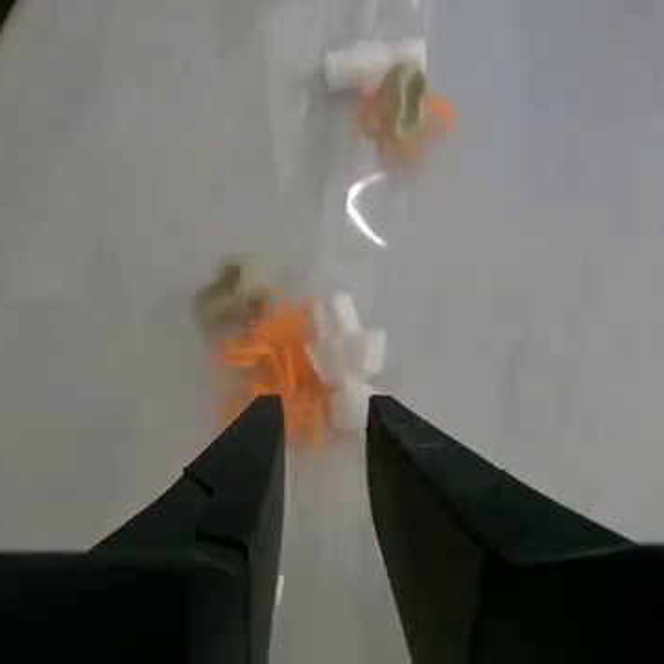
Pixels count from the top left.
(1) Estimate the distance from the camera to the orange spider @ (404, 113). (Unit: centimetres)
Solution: 18.9
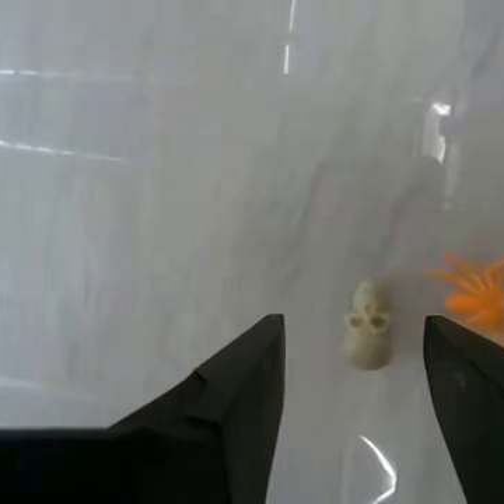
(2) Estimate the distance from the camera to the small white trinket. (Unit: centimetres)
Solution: 13.2
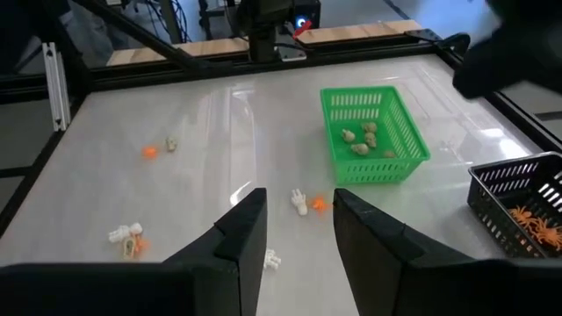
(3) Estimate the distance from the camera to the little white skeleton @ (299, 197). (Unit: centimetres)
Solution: 35.0
